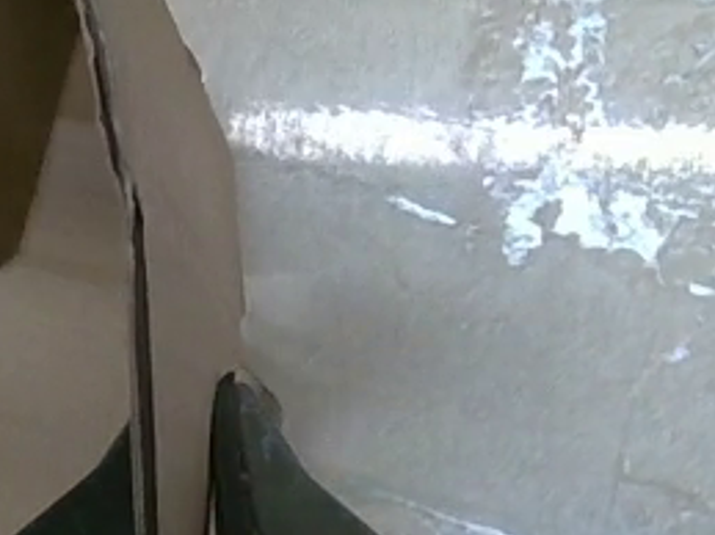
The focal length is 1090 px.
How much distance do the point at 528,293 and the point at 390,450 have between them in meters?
0.040

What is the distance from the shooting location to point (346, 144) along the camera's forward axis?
212 millimetres

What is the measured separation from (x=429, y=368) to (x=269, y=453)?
0.101 metres

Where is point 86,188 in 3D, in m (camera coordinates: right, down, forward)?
(-0.051, -0.015, 0.201)

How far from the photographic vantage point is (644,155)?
0.698 feet

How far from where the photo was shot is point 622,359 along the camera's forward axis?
0.213 meters

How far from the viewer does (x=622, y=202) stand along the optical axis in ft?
0.698

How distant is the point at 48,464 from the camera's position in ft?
0.666

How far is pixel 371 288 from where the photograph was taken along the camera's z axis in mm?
212

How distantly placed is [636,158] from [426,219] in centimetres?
4.1

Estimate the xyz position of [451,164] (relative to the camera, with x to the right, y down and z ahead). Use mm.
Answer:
(17, -20, 212)

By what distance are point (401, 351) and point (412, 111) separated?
0.046 meters

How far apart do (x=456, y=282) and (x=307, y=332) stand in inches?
1.18

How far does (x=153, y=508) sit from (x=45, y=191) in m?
0.119

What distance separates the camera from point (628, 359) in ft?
0.698

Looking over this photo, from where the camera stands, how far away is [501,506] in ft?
0.697

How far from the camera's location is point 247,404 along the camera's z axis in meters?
0.134

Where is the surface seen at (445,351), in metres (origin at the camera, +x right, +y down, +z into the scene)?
(0.016, 0.016, 0.212)
